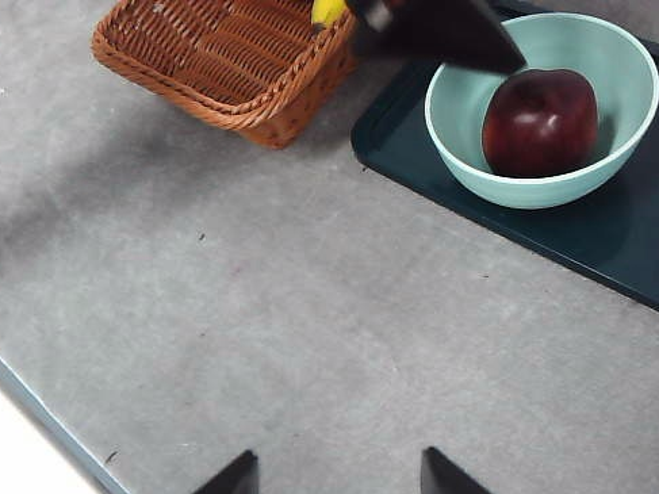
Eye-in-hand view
Prompt: If you push the plum seen at (540, 122) sideways from its left side, as seen from the camera, does it move toward the gripper or away from the gripper?
Response: away from the gripper

Prompt: Is the plum seen at (540, 122) neither right of the centre nor in the exact middle of the photo?
Response: no

